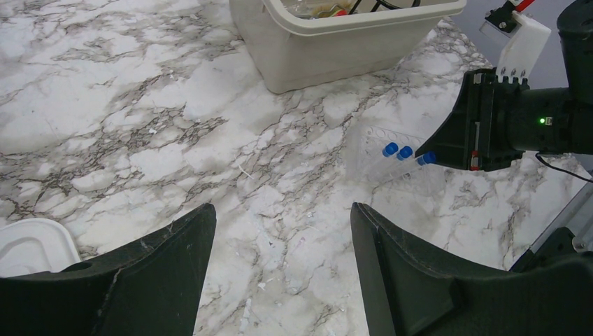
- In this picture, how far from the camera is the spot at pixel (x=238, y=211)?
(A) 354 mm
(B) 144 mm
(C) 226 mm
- (A)
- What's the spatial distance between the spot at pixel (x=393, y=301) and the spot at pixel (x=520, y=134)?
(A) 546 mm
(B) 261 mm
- (B)
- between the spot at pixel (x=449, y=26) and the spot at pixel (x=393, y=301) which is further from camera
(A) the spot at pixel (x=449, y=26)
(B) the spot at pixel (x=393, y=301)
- (A)
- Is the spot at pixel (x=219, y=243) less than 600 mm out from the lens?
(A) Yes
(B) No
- (A)
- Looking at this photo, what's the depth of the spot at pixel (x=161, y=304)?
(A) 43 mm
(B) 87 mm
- (B)
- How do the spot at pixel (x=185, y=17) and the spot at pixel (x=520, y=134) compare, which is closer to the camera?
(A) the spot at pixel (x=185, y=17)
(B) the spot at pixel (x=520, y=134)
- (B)
